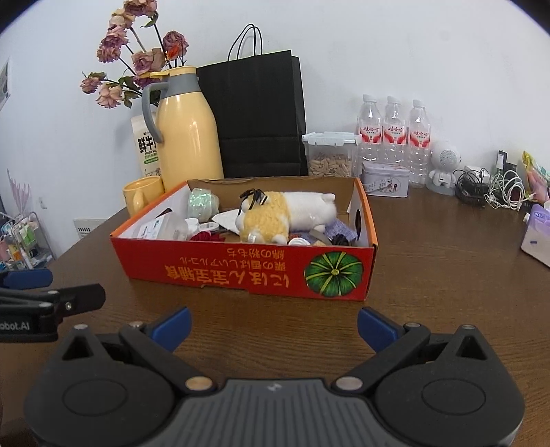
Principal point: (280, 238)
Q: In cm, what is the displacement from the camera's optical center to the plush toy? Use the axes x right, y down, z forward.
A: (-1.2, -2.7, 26.4)
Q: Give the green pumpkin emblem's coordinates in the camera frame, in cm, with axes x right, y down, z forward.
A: (5.6, 2.5, 24.5)
